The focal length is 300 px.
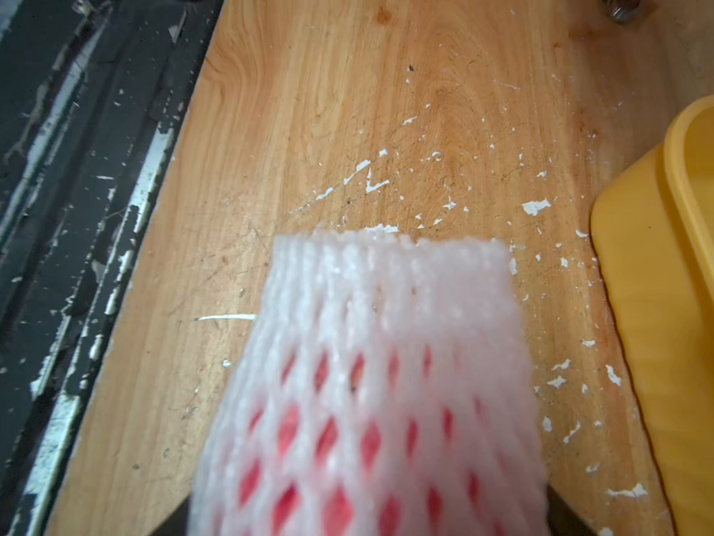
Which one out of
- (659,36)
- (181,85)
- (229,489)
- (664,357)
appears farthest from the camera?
(659,36)

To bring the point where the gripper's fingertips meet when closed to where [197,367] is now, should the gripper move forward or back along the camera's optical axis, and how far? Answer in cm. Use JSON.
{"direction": "forward", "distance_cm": 6.0}

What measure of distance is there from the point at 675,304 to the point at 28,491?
0.979 ft

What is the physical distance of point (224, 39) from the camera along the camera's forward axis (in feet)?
0.691

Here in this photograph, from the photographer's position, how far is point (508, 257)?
18.1cm

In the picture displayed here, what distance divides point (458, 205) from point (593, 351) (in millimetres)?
112

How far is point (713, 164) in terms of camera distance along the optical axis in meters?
0.183

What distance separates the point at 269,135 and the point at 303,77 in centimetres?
5.0

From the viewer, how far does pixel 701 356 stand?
12.1 centimetres

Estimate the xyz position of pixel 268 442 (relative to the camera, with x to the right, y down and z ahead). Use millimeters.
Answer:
(-17, 32, 62)

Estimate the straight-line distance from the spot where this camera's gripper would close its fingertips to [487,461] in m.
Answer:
0.044

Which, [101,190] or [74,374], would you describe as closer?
[74,374]

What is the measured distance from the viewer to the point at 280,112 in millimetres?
198

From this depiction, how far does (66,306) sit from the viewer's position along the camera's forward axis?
162 mm

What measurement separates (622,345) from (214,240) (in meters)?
0.242

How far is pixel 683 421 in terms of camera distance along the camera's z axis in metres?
0.132

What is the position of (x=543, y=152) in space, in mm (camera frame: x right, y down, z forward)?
(132, -76, 203)

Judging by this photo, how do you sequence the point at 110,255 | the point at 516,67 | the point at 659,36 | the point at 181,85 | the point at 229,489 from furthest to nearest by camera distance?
the point at 659,36 > the point at 516,67 > the point at 181,85 > the point at 110,255 > the point at 229,489

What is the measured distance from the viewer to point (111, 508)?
14.0cm

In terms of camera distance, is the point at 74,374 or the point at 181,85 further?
the point at 181,85

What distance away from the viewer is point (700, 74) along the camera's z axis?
0.235 m

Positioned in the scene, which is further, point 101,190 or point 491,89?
point 491,89

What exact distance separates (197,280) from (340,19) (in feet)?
0.665

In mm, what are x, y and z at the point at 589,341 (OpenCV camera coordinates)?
(137, 40, 170)

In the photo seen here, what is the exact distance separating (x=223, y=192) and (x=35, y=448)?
0.140m

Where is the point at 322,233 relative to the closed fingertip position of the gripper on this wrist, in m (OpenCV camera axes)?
(-0.026, -0.068, 0.082)

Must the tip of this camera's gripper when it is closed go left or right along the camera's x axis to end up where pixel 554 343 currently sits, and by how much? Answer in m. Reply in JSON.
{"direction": "right", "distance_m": 0.109}
